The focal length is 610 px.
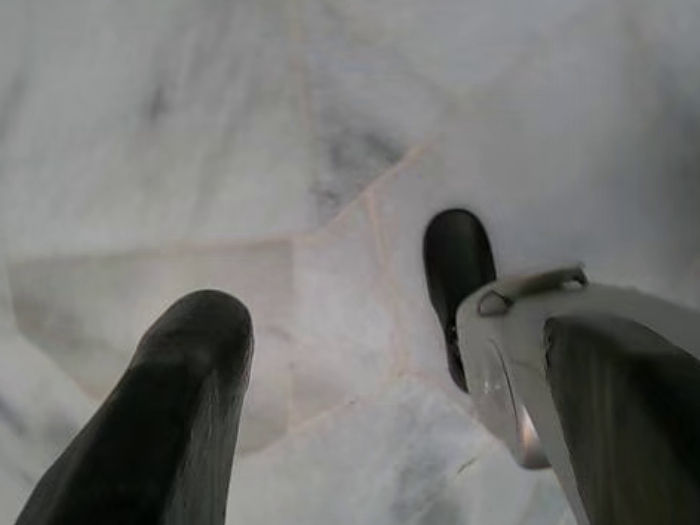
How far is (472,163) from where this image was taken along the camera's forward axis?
0.615 meters

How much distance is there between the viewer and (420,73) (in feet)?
2.008

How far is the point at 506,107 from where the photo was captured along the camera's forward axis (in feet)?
1.995

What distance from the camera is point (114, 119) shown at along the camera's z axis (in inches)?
25.64

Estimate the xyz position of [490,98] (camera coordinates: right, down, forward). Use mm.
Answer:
(140, -162, 608)

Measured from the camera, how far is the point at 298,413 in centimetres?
66.6

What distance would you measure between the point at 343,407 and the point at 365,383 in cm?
3.7

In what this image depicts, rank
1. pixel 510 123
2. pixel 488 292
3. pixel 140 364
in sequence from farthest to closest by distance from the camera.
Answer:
pixel 510 123 → pixel 488 292 → pixel 140 364

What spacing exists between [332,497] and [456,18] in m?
0.523

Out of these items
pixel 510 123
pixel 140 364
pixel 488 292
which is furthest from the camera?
pixel 510 123

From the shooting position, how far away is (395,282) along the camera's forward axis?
637 mm

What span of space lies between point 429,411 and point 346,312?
0.463 feet

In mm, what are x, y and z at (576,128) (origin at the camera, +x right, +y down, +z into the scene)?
(225, -133, 605)

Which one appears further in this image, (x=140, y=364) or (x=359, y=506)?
(x=359, y=506)

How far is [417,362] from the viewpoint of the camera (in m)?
0.644

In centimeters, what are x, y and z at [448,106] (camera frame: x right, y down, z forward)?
(9.9, -15.6, 61.2)

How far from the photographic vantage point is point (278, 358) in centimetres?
66.2

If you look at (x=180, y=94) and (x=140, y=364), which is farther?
(x=180, y=94)

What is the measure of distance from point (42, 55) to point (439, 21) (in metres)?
0.416

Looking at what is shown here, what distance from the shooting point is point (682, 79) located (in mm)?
595

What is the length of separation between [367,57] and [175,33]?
19.8cm

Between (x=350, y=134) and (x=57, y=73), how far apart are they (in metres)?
0.319

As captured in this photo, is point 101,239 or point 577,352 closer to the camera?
point 577,352
